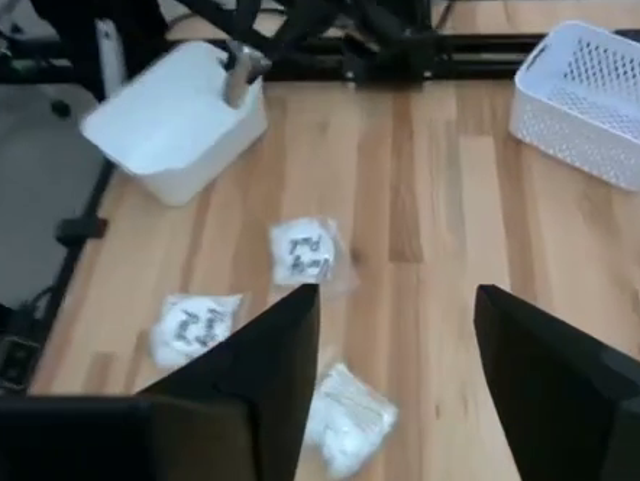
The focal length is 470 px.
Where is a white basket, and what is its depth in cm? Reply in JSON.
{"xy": [616, 99], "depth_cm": 61.3}
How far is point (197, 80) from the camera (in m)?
0.637
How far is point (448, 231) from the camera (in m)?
0.540
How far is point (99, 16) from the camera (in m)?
0.611
